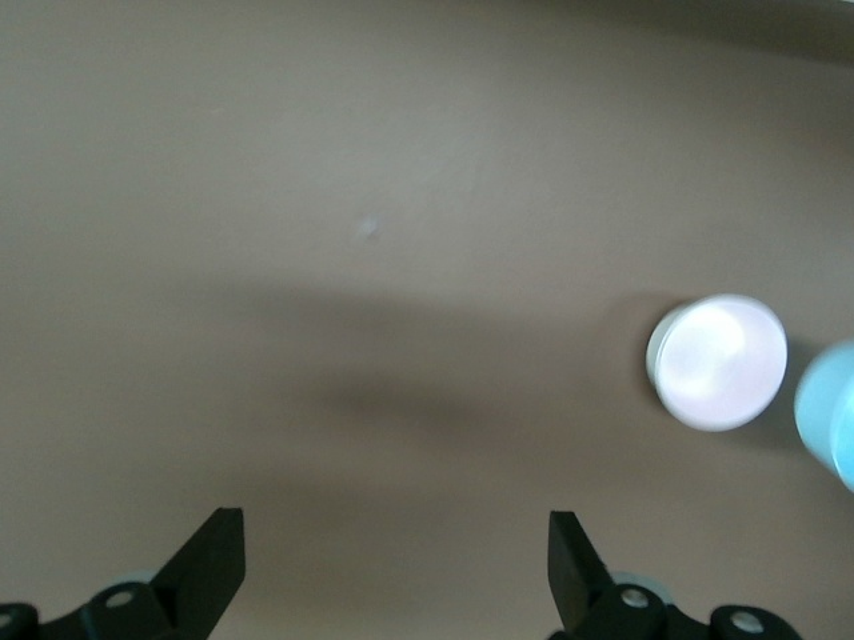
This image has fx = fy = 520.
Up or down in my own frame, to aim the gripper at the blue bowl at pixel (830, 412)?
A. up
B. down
B
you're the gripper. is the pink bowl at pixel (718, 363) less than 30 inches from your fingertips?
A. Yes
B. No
A
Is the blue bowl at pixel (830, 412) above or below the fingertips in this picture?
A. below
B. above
B
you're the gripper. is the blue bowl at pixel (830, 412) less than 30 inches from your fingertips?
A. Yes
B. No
A
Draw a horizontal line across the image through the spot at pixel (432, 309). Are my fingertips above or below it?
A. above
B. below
B
